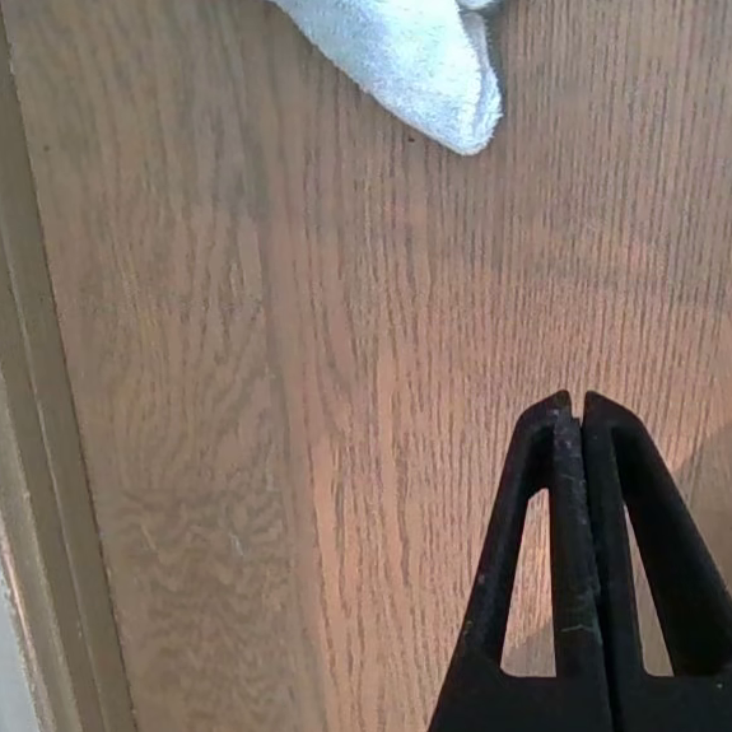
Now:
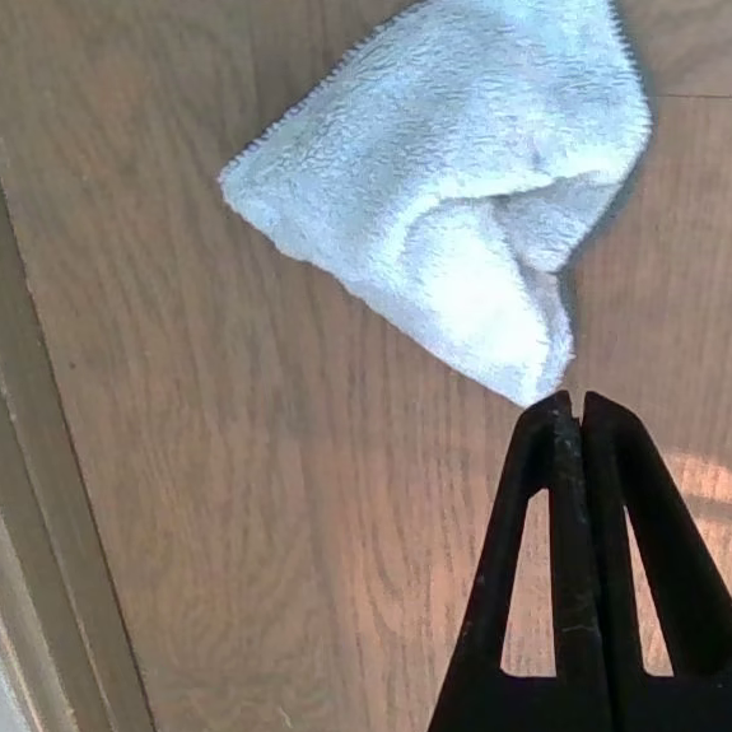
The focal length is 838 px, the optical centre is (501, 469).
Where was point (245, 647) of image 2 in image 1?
[199, 459]
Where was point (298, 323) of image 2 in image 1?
[258, 101]
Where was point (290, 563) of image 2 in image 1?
[246, 359]
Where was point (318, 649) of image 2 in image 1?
[271, 458]
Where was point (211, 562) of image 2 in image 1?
[170, 361]
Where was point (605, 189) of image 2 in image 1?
out of view
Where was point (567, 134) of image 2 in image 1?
out of view
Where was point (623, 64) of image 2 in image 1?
out of view
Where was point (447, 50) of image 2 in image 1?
out of view
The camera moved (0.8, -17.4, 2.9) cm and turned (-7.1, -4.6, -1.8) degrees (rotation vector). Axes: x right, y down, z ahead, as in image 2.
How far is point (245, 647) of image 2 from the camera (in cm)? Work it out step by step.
In image 1: (199, 459)
Lens distortion: small
Without the rotation = (199, 459) rotated by (7.1, 4.6, 1.8) degrees = (273, 348)
Parallax in y = 348 - 647 = -299 px
Pixels from centre = 348 - 469 = -121 px
Depth = (focal length × move down - pixels from centre × move ahead) / parallax = (838 × (-17.4) - (-121) × 2.9) / (-299) = (-14581.2 - (-350.9)) / (-299) = -14230.3 / (-299) = 47.6 cm
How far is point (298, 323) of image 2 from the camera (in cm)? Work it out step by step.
In image 1: (258, 101)
Lens distortion: small
Without the rotation = (258, 101) rotated by (7.1, 4.6, 1.8) degrees = (330, -29)
Parallax in y = -29 - 323 = -352 px
Pixels from centre = -29 - 469 = -498 px
Depth = (focal length × move down - pixels from centre × move ahead) / parallax = (838 × (-17.4) - (-498) × 2.9) / (-352) = (-14581.2 - (-1444.2)) / (-352) = -13137 / (-352) = 37.3 cm
